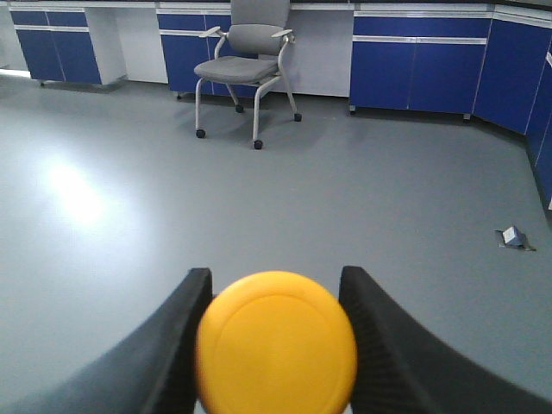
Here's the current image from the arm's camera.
[request] Need the farther of point (310,130) and point (65,37) from the camera.
[reply] Point (65,37).
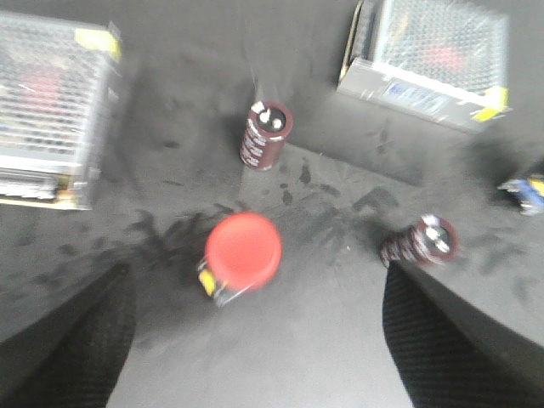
[request] Need the farther of point (299,158) and point (83,337) from the camera.
[reply] Point (299,158).
